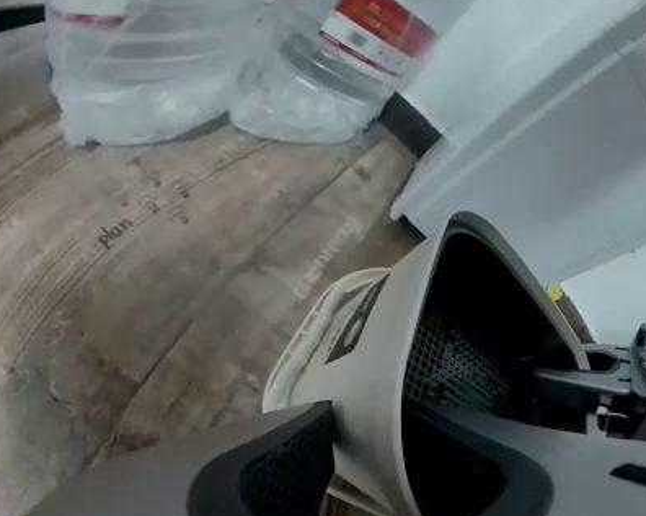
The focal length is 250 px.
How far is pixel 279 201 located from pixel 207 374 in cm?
22.4

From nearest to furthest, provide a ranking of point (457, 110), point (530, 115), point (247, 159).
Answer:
point (530, 115), point (247, 159), point (457, 110)

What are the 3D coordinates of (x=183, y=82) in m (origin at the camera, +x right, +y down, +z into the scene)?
(-0.169, -0.205, 0.248)

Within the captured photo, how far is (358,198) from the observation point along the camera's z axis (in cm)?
39.9

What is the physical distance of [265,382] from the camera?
0.219 metres

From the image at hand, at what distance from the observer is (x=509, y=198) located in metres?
0.278

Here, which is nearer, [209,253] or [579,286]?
[209,253]

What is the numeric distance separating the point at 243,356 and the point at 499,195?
374 millimetres

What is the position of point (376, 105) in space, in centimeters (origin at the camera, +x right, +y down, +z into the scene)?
(8.9, -28.5, 41.5)

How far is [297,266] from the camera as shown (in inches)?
11.69

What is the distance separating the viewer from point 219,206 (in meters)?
0.292

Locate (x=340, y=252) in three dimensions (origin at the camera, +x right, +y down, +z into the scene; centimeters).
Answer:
(2.3, -0.8, 33.3)

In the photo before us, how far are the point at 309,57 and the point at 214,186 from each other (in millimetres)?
238

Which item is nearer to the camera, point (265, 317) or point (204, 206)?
point (265, 317)

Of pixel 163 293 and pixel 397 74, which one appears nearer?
pixel 163 293

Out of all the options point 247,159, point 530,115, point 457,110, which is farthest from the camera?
point 457,110

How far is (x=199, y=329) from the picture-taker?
0.221m

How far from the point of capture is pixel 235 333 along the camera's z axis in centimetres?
23.2

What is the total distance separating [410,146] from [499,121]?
34.9 centimetres

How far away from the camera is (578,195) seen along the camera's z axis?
0.705 feet

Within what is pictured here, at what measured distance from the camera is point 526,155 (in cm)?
23.5

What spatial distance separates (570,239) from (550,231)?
3.5 centimetres

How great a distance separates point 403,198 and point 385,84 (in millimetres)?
201
